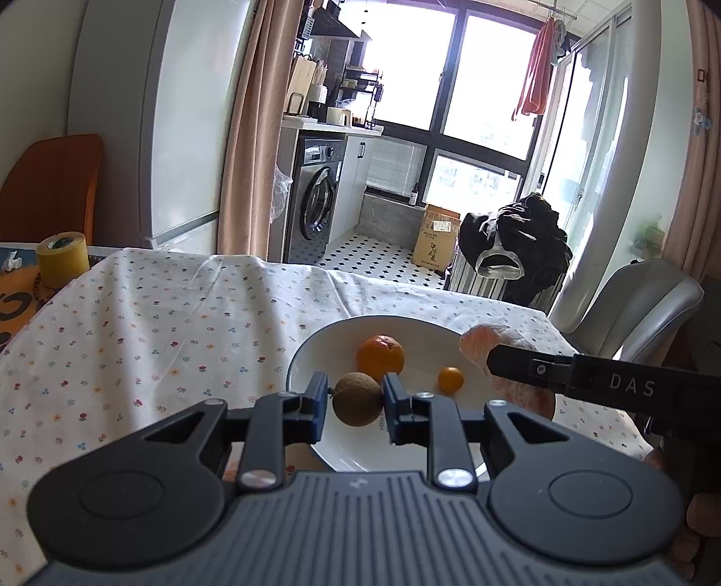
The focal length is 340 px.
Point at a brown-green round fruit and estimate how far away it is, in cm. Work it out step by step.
Location: (356, 395)
Edge pixels: (357, 372), (357, 426)
Apparent size = 426 - 372 = 54 px
Real size: about 2.2 cm
Depth = focal length * real size / apparent size = 340 * 2.2 / 54 = 13.9 cm
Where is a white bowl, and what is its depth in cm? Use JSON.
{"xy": [346, 448], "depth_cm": 22.0}
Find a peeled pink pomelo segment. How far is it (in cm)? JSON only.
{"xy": [479, 341], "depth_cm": 20.4}
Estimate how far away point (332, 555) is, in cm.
4.0
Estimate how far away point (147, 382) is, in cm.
22.8
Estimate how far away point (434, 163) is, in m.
2.527
